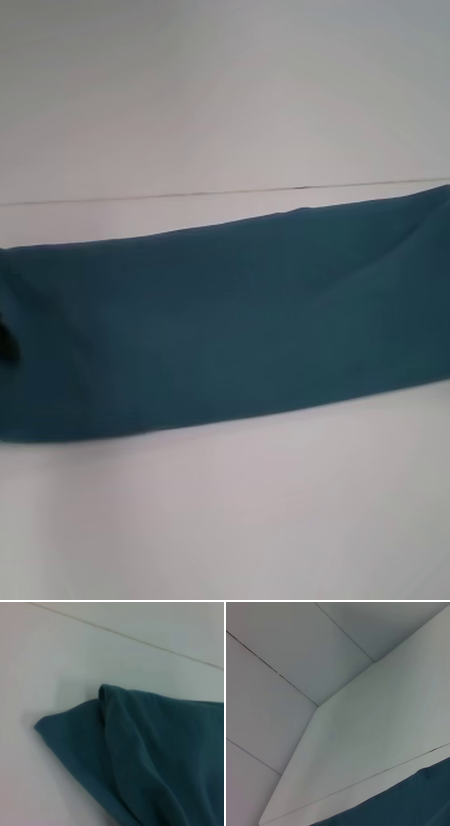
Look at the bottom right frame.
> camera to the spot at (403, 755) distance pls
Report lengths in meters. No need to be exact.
0.52 meters
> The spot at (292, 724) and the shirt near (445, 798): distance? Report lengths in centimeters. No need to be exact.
85 centimeters
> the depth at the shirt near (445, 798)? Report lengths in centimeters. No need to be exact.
38 centimeters
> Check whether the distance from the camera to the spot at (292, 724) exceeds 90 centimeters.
yes
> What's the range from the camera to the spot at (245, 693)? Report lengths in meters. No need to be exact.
1.06 meters
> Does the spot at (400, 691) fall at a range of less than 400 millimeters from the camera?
no
